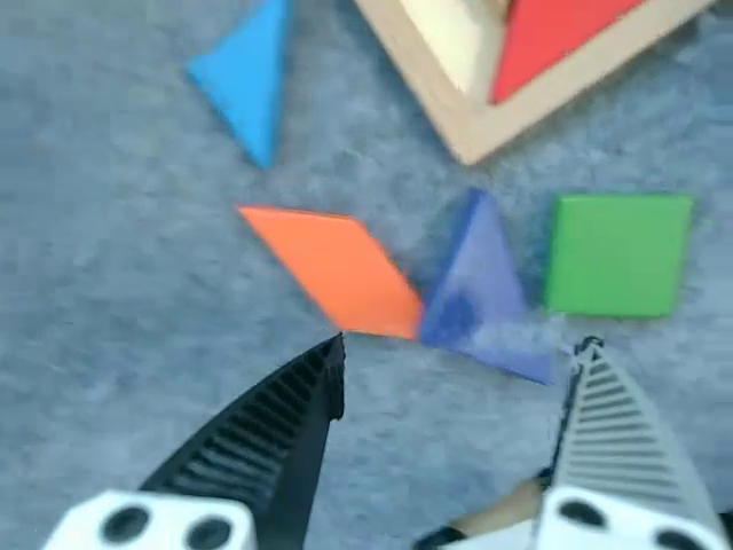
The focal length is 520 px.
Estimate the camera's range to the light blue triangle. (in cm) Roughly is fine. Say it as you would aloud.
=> Fourteen centimetres.
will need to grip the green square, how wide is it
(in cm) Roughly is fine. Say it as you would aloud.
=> Three centimetres.
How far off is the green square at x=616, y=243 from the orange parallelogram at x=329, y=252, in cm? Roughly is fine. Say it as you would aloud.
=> Eight centimetres.
